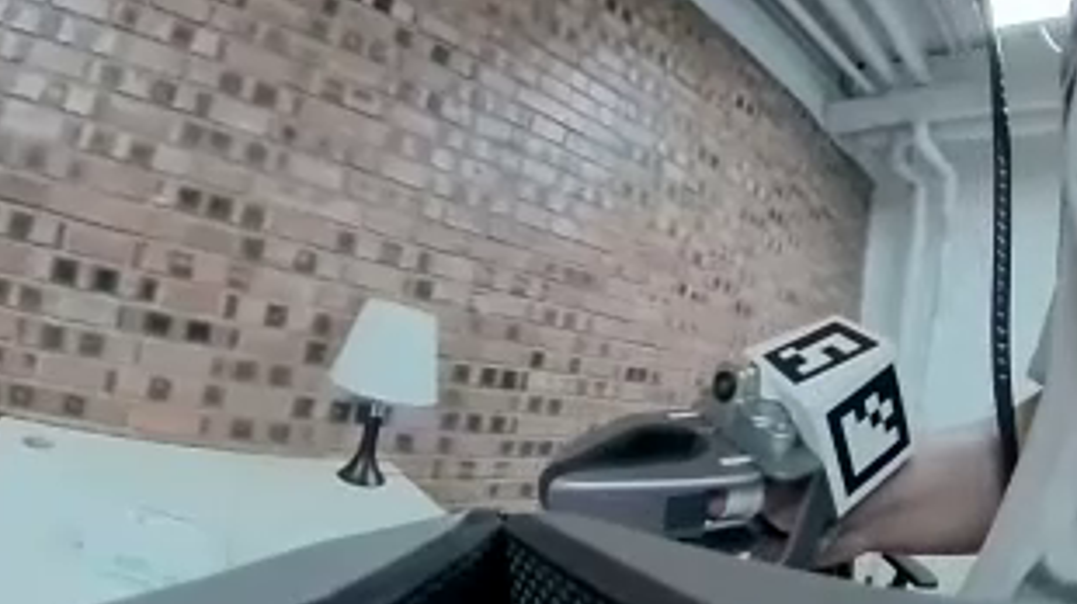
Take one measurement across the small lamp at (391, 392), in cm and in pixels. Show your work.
Real size: about 16.2 cm
Edges: (349, 392), (436, 392)
Size in the image = 436 - 349 = 87 px
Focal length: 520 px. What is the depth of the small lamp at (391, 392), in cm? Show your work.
Distance from the camera = focal length * real size / size in the image = 520 * 16.2 / 87 = 96.8 cm
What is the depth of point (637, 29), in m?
1.513
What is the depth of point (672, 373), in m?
1.656
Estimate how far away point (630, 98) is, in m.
1.502
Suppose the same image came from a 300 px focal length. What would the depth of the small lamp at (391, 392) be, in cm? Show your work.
Distance from the camera = focal length * real size / size in the image = 300 * 16.2 / 87 = 55.9 cm
